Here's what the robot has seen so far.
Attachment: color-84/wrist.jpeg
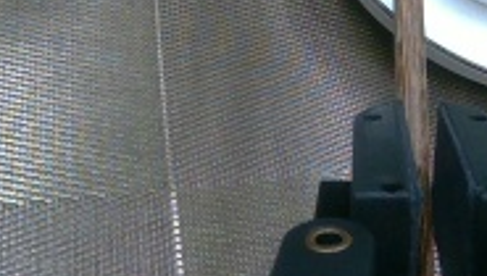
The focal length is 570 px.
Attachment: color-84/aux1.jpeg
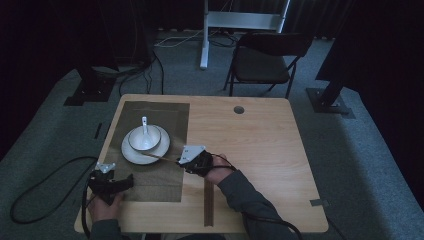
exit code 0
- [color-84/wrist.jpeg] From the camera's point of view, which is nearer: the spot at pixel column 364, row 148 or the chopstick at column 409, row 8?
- the spot at pixel column 364, row 148
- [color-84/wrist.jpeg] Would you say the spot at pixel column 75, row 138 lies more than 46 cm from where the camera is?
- no
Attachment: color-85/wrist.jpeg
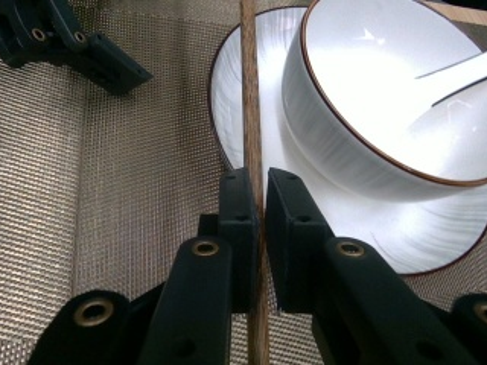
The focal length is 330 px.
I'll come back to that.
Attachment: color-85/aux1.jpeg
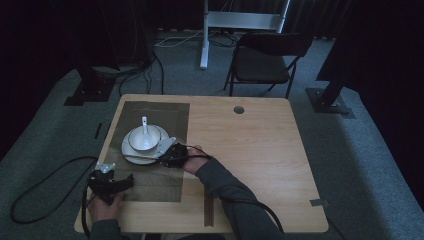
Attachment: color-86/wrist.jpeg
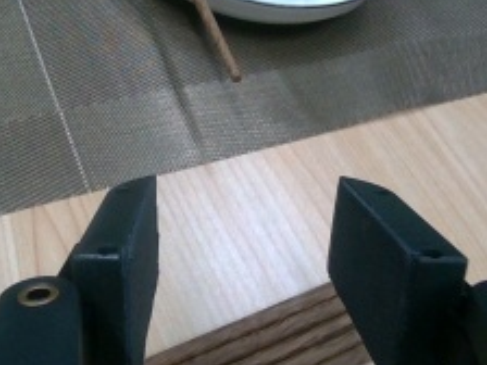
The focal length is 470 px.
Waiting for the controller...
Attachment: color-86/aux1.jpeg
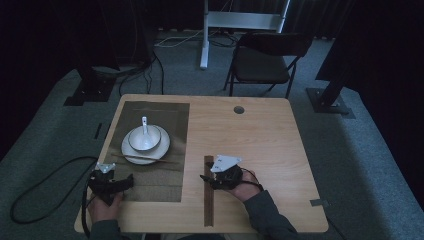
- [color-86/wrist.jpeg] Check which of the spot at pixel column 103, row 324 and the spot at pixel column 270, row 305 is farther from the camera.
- the spot at pixel column 270, row 305
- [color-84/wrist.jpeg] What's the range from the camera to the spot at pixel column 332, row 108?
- 21.8 cm
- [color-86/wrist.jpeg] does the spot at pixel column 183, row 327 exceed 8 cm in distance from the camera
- yes
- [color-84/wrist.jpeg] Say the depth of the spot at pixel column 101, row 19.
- 22.9 cm
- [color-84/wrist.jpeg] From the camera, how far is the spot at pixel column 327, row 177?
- 20.5 cm
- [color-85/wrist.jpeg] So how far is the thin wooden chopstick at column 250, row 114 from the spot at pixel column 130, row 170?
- 8.4 cm
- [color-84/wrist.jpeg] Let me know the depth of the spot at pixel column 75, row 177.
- 19.8 cm
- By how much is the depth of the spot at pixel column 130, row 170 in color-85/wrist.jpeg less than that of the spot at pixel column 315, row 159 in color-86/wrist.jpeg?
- 6.8 cm
